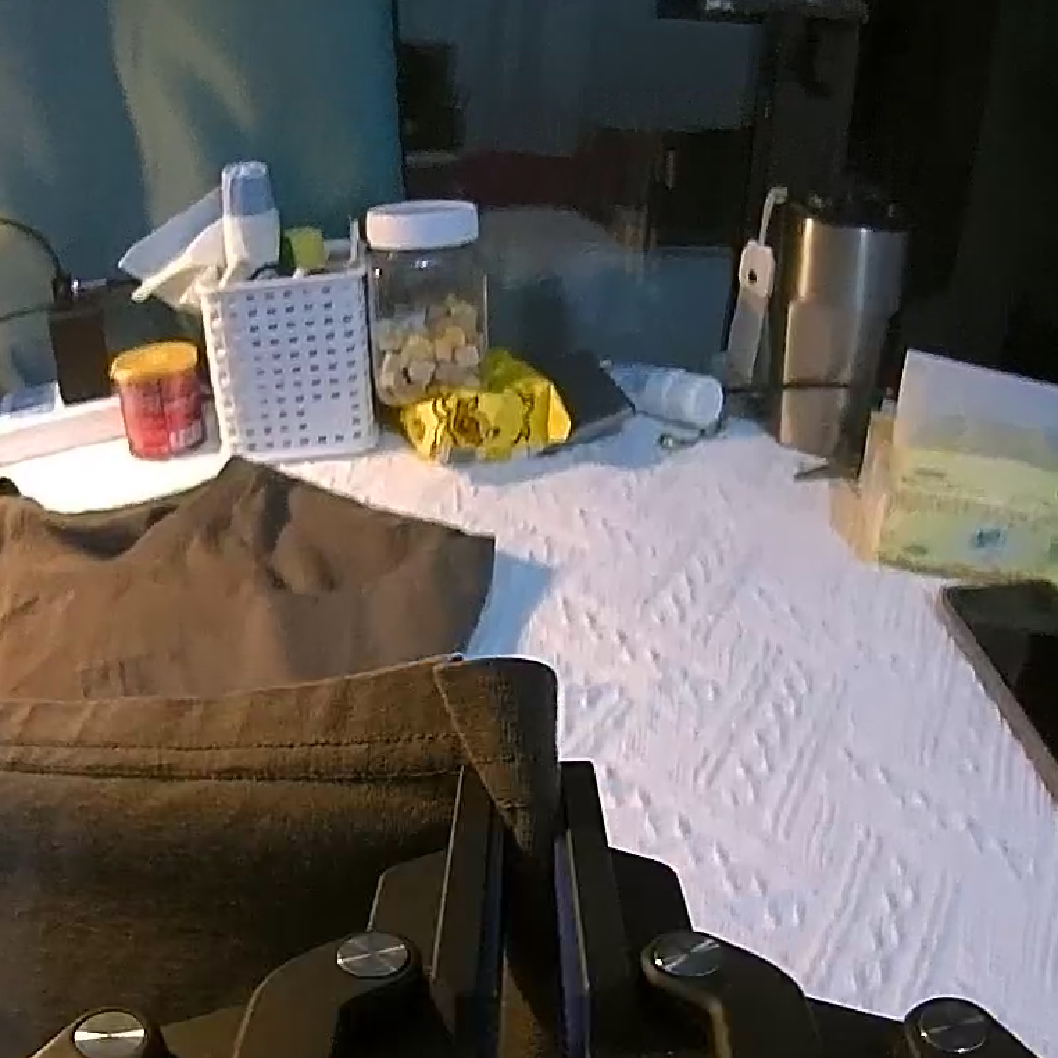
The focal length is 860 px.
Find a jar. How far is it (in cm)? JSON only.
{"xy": [425, 308], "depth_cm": 46.7}
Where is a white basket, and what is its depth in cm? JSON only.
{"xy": [290, 371], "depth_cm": 47.3}
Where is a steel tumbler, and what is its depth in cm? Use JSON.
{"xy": [839, 322], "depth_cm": 46.3}
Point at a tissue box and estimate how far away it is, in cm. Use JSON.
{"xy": [978, 489], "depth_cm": 37.4}
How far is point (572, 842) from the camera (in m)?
0.095
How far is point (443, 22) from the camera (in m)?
0.521
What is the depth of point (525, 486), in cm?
47.3
